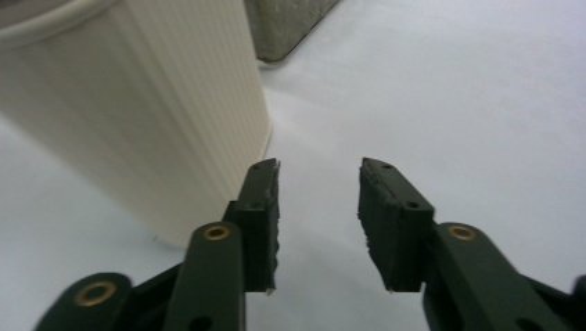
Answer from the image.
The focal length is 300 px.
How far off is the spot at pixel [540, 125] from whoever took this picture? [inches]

6.8 inches

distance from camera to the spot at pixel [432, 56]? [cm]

21.0 centimeters

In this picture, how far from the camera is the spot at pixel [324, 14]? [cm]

23.9 centimeters

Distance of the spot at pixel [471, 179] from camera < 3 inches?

no

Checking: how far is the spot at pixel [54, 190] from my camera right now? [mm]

176 millimeters

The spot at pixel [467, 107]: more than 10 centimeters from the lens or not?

yes

